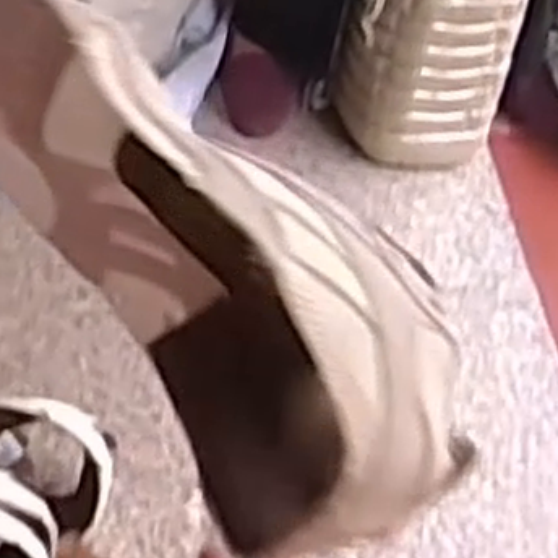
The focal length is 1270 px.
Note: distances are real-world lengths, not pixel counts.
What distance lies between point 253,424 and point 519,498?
734 mm

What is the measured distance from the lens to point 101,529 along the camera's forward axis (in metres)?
1.064

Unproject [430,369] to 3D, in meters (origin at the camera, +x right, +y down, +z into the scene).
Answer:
(0.051, 0.030, 0.430)

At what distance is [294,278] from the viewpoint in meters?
0.374

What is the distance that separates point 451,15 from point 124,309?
965 millimetres

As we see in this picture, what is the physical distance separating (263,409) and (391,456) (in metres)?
0.095

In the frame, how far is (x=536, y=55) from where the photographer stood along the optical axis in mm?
1637

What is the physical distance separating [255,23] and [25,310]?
563mm

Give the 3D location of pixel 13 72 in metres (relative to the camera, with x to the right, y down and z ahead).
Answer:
(-0.093, -0.073, 0.441)

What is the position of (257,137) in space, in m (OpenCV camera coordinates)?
(-0.027, -0.176, 1.559)

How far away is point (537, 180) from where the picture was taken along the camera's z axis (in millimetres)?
1583

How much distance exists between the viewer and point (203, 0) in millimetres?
1636

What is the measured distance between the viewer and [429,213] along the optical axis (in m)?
1.483

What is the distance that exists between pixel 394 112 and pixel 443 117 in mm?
64

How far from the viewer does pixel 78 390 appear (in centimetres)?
120.1

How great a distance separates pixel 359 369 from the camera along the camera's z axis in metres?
0.391

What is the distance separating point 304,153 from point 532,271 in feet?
1.039

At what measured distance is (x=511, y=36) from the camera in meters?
1.463
